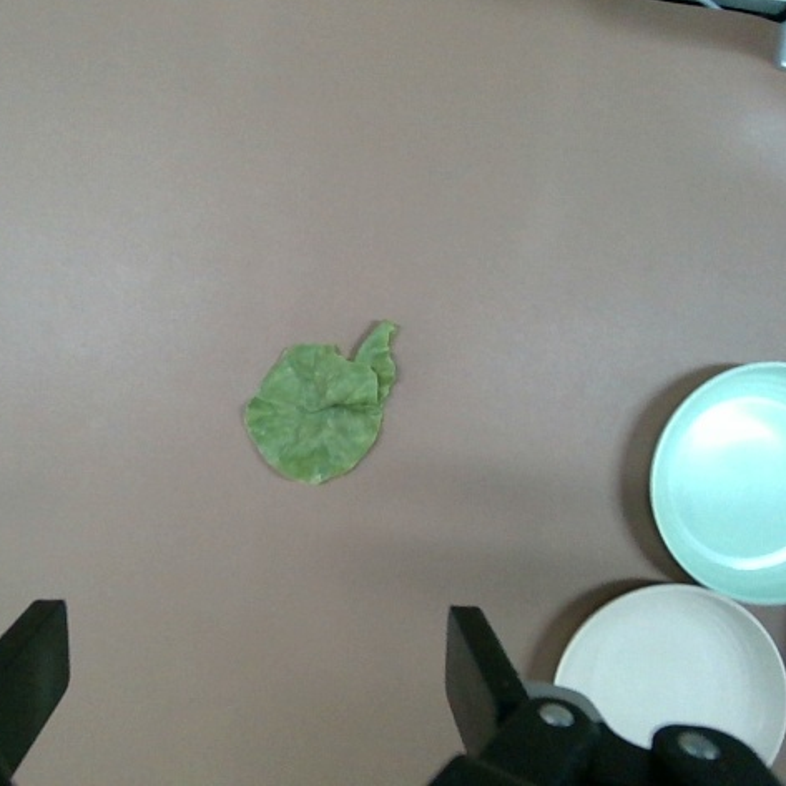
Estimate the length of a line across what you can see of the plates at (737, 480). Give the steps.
Real size ≈ 19.0 cm
Opposite edges: (737, 368), (737, 597)
Apparent size = 597 − 368 = 229 px
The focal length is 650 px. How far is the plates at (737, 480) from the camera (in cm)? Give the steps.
Distance from the camera = focal length × real size / apparent size = 650 × 19.0 / 229 = 53.9 cm
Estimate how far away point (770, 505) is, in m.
0.55
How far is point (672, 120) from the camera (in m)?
0.54
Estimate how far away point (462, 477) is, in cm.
54.0
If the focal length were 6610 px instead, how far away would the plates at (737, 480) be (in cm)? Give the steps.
Distance from the camera = focal length × real size / apparent size = 6610 × 19.0 / 229 = 548.4 cm
